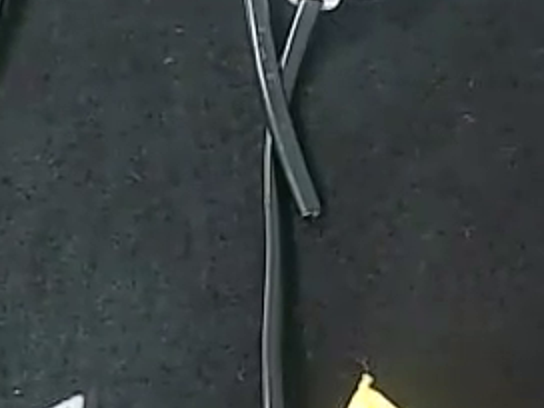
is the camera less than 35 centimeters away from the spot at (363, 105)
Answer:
Yep
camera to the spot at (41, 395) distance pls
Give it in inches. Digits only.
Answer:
7.0
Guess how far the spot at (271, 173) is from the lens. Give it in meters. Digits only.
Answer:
0.197
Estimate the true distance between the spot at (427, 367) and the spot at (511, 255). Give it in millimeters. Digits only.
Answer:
29
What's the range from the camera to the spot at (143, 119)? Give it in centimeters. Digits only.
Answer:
20.3
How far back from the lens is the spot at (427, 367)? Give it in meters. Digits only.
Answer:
0.182
